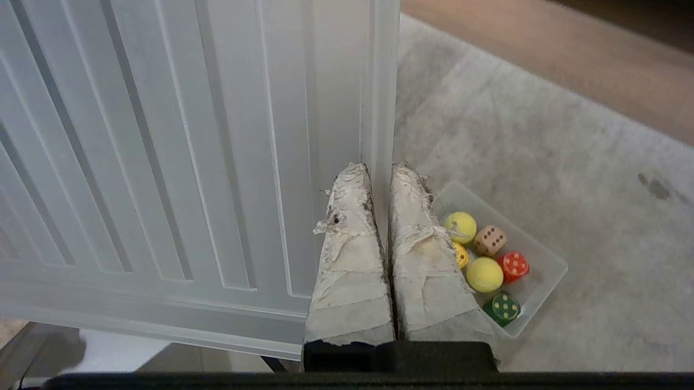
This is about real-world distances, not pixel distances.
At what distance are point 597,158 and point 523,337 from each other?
447 mm

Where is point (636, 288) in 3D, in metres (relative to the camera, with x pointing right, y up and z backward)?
(0.557, -0.177, -0.669)

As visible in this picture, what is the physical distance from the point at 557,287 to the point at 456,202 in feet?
0.823

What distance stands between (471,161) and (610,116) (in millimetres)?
366

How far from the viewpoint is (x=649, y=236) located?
27.99 inches

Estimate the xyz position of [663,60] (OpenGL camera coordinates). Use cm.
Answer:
(81.6, 35.4, -89.9)

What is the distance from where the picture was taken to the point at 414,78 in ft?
3.004

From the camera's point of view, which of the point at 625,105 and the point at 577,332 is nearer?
the point at 577,332

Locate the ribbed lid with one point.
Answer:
[179, 163]

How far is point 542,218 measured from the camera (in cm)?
73.6

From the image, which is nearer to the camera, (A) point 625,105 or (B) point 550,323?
(B) point 550,323

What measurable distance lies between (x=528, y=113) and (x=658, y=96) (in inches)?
12.93

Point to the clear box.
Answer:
(547,271)

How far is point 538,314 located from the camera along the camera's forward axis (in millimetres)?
649

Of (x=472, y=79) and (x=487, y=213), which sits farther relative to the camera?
(x=472, y=79)

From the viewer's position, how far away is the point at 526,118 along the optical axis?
0.842m

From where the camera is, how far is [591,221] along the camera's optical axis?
2.387 ft

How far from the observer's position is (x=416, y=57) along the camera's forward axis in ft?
3.113

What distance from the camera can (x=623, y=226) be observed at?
0.721 metres
